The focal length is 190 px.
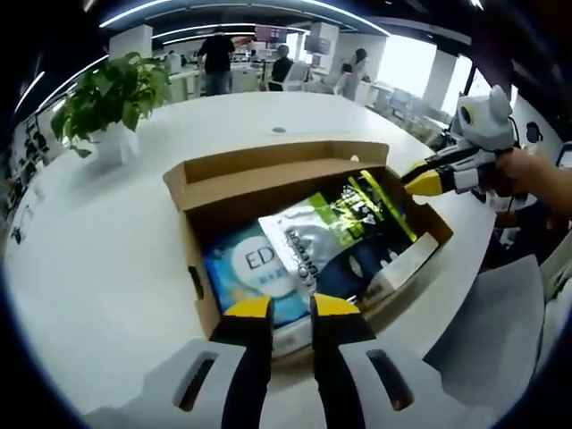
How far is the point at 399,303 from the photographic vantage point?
20.7 cm

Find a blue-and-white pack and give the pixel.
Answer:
[250,269]

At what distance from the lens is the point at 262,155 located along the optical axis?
331mm

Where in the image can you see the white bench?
(99, 249)

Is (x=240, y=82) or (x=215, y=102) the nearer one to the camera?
(x=215, y=102)

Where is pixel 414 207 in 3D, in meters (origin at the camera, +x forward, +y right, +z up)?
(0.238, 0.179, 0.008)

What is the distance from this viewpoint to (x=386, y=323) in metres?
0.188

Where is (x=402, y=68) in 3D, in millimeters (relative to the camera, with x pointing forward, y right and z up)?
(3192, 2863, 3772)

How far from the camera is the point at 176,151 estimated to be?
1.276ft

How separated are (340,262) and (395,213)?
0.103m

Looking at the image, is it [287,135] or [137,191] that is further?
[287,135]

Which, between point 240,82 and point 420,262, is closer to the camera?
point 420,262

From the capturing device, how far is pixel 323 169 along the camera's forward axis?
0.855 ft

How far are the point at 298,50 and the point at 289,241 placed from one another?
4443 mm

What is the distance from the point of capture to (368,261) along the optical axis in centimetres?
18.8

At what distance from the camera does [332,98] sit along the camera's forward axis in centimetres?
97.3

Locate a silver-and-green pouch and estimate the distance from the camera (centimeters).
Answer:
(344, 219), 21.2 centimeters

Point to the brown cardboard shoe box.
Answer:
(295,170)

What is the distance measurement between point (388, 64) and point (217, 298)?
589.5cm

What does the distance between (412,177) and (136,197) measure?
46.9 cm

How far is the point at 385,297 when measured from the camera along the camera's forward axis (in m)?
0.170

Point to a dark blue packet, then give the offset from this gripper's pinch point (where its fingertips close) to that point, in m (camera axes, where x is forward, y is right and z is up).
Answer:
(358, 260), offset (0.064, 0.073, 0.000)
